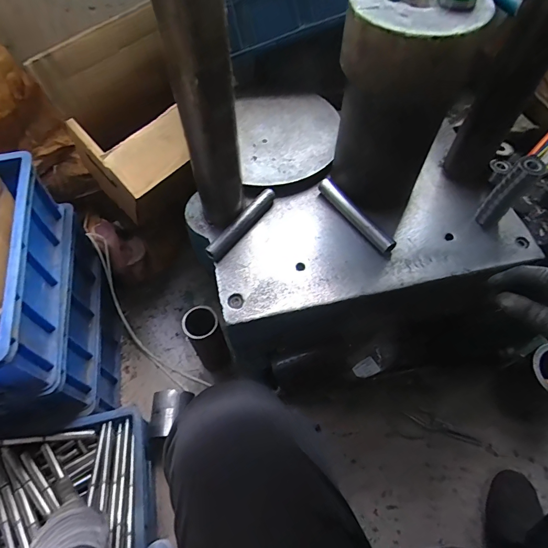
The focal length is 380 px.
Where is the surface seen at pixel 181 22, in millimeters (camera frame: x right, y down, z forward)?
(-81, -221, 330)

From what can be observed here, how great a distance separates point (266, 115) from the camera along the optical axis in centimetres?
66.4

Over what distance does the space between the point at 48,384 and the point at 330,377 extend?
1.821ft

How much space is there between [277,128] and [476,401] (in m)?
0.743

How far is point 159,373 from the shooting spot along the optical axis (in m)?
0.904

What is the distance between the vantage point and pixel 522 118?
2.488 feet

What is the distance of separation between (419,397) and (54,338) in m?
0.766

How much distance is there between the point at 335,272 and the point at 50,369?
1.560 feet

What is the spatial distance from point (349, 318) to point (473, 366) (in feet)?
1.071

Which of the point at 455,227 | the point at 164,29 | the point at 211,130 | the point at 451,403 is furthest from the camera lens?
the point at 451,403

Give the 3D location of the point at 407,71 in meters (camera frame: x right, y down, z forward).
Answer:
(0.140, -0.212, 0.393)

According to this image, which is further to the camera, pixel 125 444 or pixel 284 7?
pixel 125 444

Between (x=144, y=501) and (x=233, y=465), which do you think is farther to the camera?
(x=144, y=501)

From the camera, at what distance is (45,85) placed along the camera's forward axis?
2.021 feet

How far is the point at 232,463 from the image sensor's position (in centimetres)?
37.2

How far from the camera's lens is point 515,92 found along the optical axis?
0.499 meters

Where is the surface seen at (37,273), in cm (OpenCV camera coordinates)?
(-40.2, -0.1, 64.0)

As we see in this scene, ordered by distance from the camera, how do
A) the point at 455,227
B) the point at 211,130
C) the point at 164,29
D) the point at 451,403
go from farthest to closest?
the point at 451,403
the point at 455,227
the point at 211,130
the point at 164,29

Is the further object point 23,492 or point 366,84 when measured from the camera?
point 23,492

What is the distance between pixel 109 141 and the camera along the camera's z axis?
70.4cm

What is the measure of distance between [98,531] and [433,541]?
0.612 meters

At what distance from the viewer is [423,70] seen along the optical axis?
1.295 feet

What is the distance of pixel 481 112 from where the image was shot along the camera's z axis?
536 millimetres
